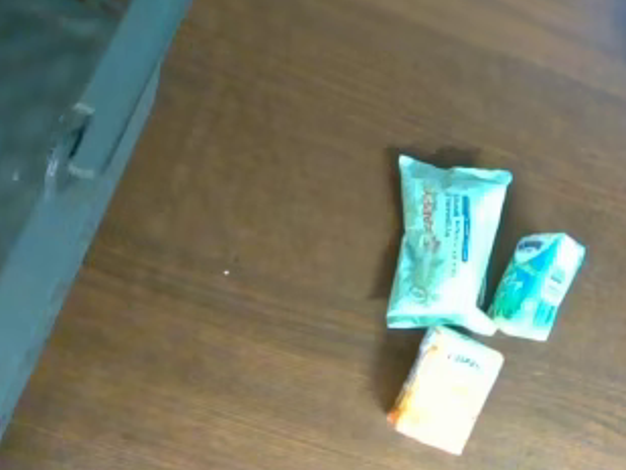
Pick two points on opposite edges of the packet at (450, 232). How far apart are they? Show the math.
Real size ≈ 11.4 cm
Edges: (443, 323), (455, 169)
Size in pixels = sqrt((455 - 443)^2 + (323 - 169)^2) = 154 px
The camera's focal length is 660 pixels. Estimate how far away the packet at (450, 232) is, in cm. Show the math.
Distance from the camera = focal length * real size / size in pixels = 660 * 11.4 / 154 = 48.9 cm
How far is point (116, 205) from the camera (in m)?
0.472
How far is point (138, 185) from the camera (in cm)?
47.7
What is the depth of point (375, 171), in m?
0.512
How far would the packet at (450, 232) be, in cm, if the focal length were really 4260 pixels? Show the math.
Distance from the camera = focal length * real size / size in pixels = 4260 * 11.4 / 154 = 315.4 cm
